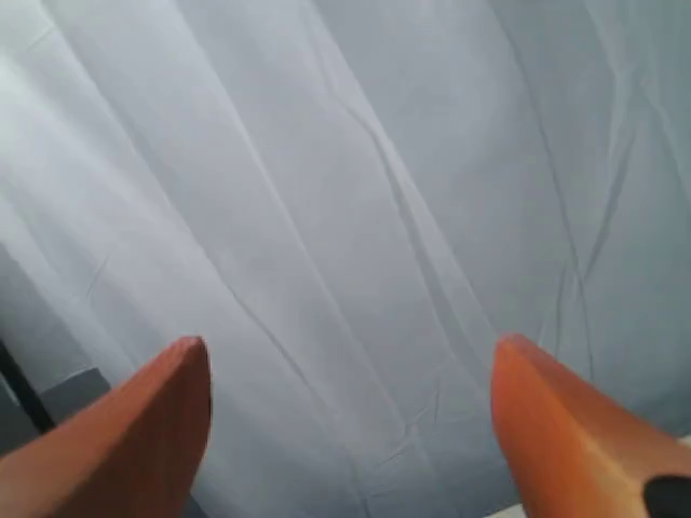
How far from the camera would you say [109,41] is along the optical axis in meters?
0.583

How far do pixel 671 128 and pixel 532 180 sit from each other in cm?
16.6

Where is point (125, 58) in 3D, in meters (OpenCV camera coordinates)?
(-0.238, -0.194, 0.587)

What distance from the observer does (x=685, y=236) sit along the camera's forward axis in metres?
0.662

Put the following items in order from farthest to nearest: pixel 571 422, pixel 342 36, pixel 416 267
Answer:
pixel 416 267 > pixel 342 36 > pixel 571 422

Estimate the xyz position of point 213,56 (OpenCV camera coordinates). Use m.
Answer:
(-0.144, -0.197, 0.589)

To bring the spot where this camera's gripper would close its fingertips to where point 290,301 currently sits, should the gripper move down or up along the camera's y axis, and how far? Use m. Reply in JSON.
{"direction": "down", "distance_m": 0.050}

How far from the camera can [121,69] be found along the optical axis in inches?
23.20

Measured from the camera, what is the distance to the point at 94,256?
63.5 cm

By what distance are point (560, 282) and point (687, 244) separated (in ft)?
0.519

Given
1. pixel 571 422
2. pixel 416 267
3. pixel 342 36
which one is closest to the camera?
pixel 571 422

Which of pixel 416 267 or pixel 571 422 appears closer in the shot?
pixel 571 422

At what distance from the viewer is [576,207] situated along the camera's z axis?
65.1cm

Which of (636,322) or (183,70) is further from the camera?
(636,322)

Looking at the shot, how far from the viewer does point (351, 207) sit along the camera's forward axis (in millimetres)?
632

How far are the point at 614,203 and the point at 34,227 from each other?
69.2 centimetres

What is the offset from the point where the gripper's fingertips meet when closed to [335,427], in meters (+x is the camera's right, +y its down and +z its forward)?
(-0.013, 0.223, 0.587)

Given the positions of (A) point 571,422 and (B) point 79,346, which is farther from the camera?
(B) point 79,346

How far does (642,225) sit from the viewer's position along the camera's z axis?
25.93 inches

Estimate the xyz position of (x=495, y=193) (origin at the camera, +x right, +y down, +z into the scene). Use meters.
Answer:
(0.181, -0.050, 0.636)

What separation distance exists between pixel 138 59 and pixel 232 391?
16.27 inches

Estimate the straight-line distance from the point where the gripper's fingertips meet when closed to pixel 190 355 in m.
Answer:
0.036

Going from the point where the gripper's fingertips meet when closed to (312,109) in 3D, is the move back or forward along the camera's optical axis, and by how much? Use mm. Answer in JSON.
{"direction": "forward", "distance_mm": 486}

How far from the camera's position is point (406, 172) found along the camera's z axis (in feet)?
2.047

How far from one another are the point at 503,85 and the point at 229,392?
502 millimetres

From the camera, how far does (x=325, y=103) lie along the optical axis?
60.4 centimetres

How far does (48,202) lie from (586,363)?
2.284 ft
